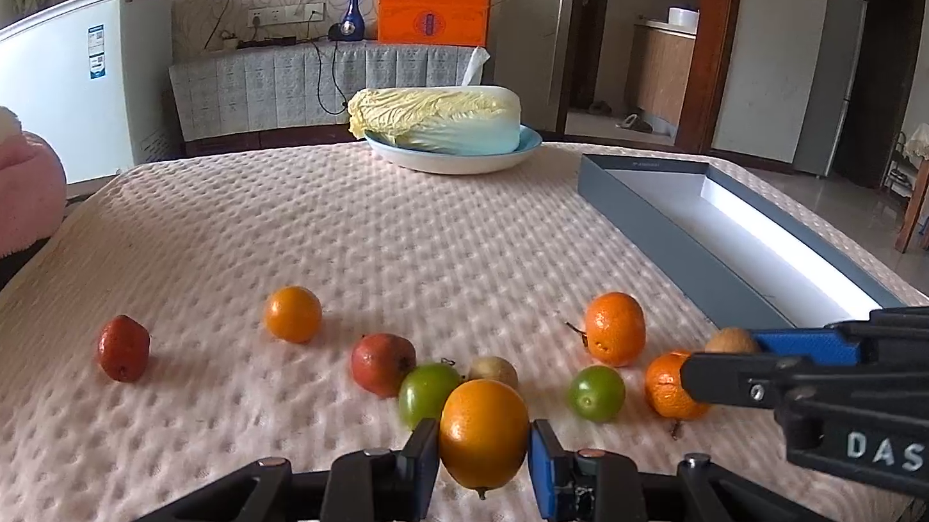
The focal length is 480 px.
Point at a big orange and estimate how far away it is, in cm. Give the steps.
Location: (484, 425)
Edge pixels: (477, 491), (489, 380)
Size in the image = sqrt((489 - 477)**2 + (491 - 380)**2) = 112 px
Actual size ~ 3.5 cm
Depth = focal length * actual size / size in the image = 480 * 3.5 / 112 = 15.0 cm
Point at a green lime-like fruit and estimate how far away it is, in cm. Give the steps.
Location: (598, 387)
Edge pixels: (588, 419), (606, 366)
Size in the image = sqrt((606 - 588)**2 + (419 - 366)**2) = 56 px
Actual size ~ 2.6 cm
Depth = focal length * actual size / size in the image = 480 * 2.6 / 56 = 22.3 cm
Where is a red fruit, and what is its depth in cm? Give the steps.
Location: (381, 358)
Edge pixels: (365, 388), (398, 336)
Size in the image = sqrt((398 - 365)**2 + (388 - 336)**2) = 62 px
Actual size ~ 2.9 cm
Depth = focal length * actual size / size in the image = 480 * 2.9 / 62 = 22.5 cm
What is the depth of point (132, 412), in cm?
19.1
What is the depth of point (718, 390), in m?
0.155
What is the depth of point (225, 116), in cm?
151.3
